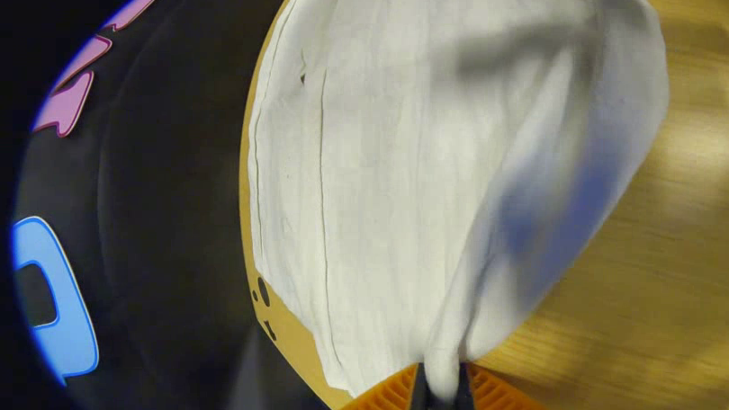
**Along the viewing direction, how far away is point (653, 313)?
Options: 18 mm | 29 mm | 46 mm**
46 mm

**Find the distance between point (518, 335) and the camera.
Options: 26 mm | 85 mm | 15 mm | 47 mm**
85 mm

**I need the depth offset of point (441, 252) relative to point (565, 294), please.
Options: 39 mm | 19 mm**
39 mm

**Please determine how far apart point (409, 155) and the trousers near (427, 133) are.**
15 mm.

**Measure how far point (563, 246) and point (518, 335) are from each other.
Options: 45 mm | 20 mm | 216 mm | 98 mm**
45 mm

